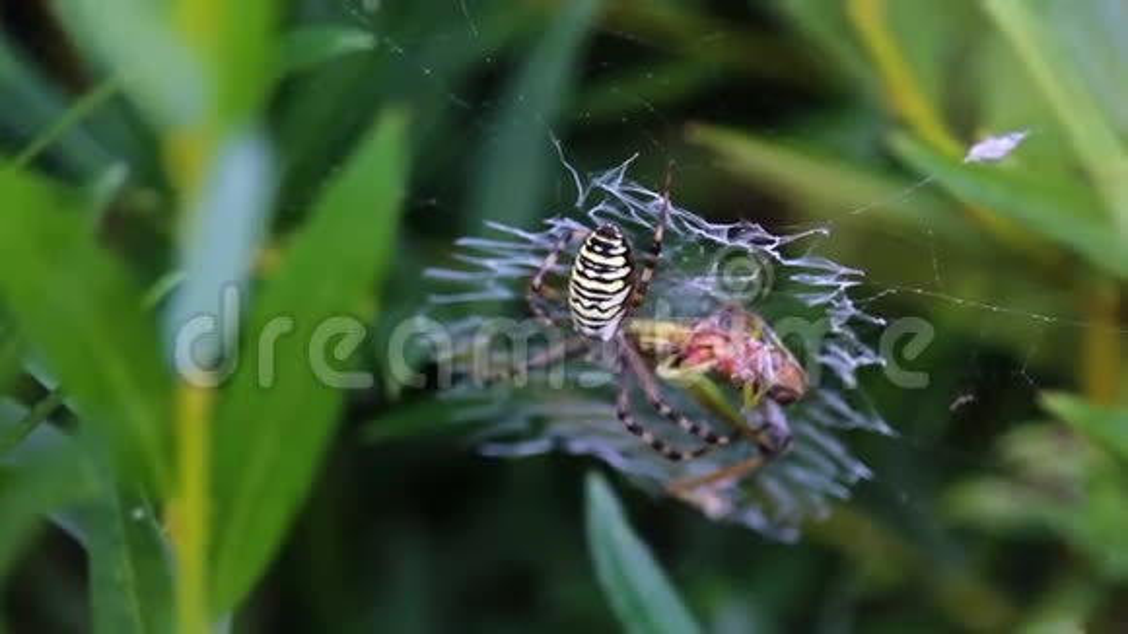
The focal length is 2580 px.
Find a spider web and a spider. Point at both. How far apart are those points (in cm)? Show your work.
Spider web: pixel (679, 298), depth ~ 33.4 cm
Spider: pixel (607, 319), depth ~ 32.5 cm
Gap in the image plane ~ 1.0 cm
Depth gap = 33.4 - 32.5 = 0.9 cm
Total distance = sqrt(gap in the image plane**2 + depth gap**2) = sqrt(1.0**2 + 0.9**2) = 1.3 cm
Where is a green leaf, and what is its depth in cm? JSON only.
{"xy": [302, 387], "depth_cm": 25.9}
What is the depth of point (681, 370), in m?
0.327
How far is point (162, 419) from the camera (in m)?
0.245
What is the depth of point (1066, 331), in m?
0.344
